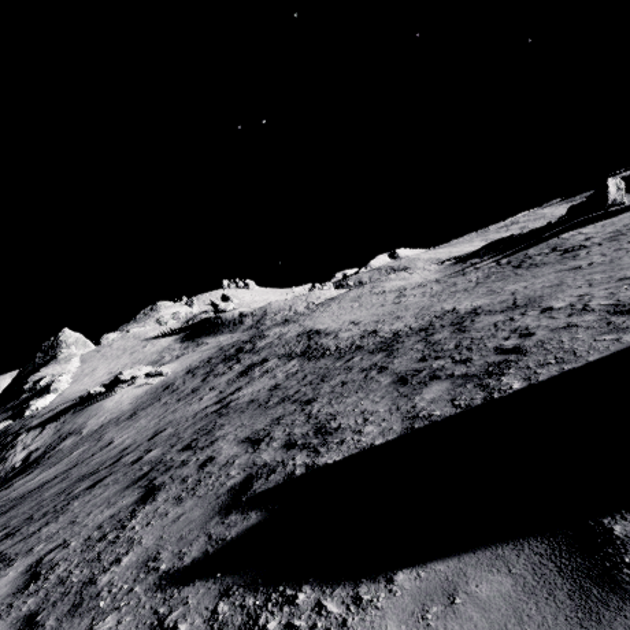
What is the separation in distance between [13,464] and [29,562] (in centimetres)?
2583

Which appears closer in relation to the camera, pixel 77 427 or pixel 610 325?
pixel 610 325

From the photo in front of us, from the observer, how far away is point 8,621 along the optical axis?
434 cm

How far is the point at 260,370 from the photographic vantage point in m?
21.0

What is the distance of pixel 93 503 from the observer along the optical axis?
8.13m

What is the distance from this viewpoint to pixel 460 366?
814cm

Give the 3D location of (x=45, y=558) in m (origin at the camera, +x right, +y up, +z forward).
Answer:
(-4.09, -3.70, 5.94)

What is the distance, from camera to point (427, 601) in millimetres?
2664

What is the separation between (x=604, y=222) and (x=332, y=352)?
2512 cm

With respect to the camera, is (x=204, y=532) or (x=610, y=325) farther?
(x=610, y=325)

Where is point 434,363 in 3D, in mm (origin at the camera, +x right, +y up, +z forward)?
(2399, -1052, 9164)

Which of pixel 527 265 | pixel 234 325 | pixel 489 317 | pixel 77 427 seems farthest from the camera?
pixel 234 325

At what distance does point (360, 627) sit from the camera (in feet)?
8.60

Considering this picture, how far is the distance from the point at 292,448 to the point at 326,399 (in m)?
2.89

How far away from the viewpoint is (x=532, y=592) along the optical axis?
98.0 inches

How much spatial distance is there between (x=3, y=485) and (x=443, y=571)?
2569 cm

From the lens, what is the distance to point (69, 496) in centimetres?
989

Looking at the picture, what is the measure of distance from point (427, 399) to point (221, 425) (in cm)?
646

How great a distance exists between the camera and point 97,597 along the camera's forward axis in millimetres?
4183

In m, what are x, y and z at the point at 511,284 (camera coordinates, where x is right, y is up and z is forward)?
(8.34, 1.16, 20.04)

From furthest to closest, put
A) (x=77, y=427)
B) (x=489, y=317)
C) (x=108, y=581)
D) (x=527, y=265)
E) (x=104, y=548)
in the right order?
1. (x=77, y=427)
2. (x=527, y=265)
3. (x=489, y=317)
4. (x=104, y=548)
5. (x=108, y=581)

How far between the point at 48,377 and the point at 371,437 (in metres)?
69.9
